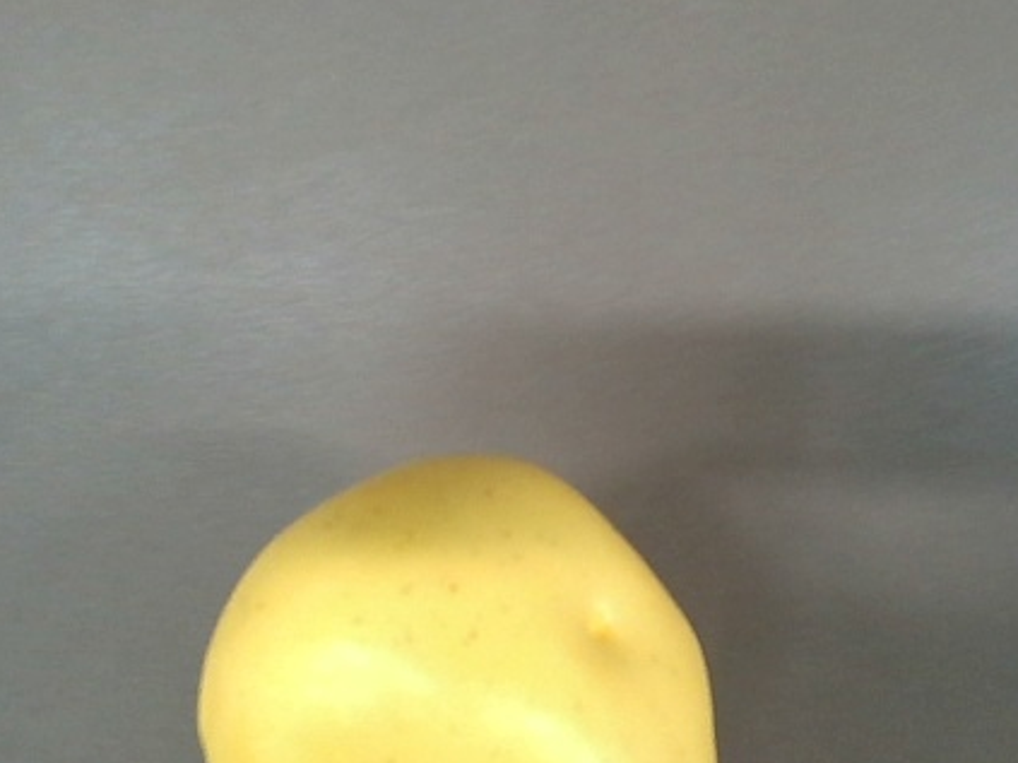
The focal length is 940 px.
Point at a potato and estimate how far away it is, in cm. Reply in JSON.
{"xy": [458, 704], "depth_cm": 10.2}
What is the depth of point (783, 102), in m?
0.168
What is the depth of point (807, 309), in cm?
17.2
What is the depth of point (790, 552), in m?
0.177
